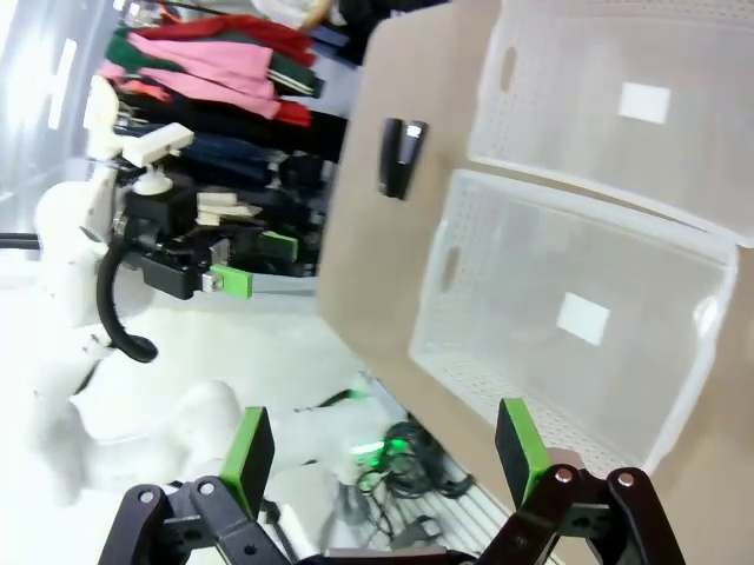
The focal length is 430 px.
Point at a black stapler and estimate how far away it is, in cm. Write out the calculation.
Position in the image: (401, 157)
Edges: (388, 197), (407, 121)
Size in pixels = sqrt((407 - 388)**2 + (197 - 121)**2) = 78 px
Real size ~ 11.6 cm
Depth = focal length * real size / size in pixels = 430 * 11.6 / 78 = 63.9 cm
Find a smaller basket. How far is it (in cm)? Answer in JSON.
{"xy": [495, 131], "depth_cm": 40.1}
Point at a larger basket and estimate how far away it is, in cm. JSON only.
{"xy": [471, 354], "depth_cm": 48.8}
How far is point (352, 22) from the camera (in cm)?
181.5
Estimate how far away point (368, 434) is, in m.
0.826
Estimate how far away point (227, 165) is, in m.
1.621
